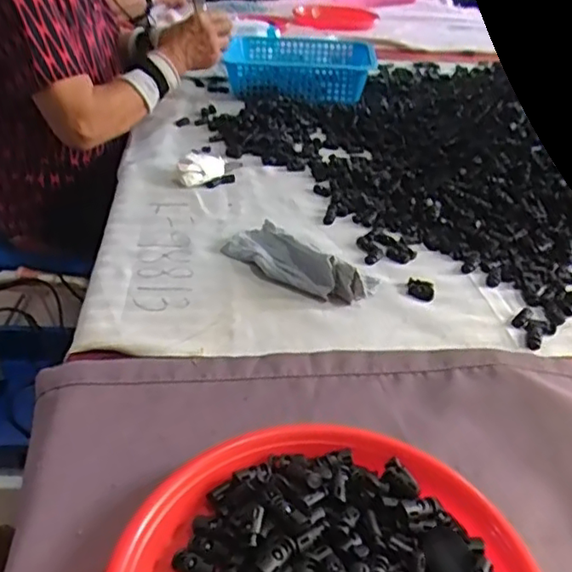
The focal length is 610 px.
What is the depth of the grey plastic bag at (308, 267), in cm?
67.0
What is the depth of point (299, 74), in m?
1.19
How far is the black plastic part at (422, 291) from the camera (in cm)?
65.0
